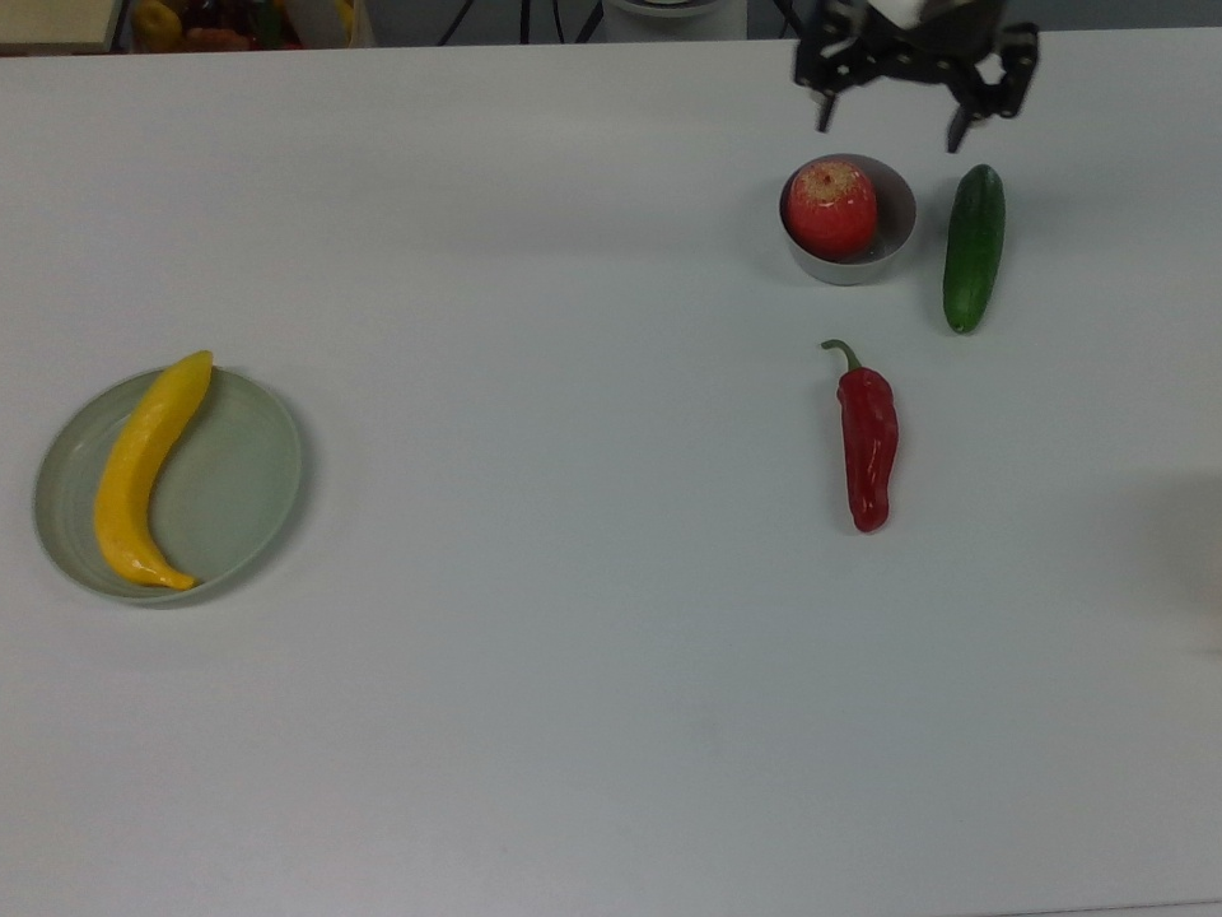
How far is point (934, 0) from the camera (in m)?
0.596
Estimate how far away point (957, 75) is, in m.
0.713
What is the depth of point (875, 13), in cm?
68.3
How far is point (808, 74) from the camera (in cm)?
72.7
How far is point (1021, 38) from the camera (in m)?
0.705
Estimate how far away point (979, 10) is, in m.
0.641
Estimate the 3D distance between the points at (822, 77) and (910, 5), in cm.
15.8
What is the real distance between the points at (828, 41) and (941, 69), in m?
0.073
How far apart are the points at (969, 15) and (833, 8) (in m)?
0.089
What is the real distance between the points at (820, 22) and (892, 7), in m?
0.109
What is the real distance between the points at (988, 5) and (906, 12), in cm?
8.1
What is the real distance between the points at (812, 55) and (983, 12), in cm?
11.5
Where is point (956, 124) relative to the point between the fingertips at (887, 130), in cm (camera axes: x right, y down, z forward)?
4.5, 0.0, -1.4
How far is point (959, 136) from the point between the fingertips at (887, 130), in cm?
5.0
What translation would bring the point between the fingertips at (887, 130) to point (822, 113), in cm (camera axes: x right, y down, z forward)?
-4.6, -0.5, -2.2
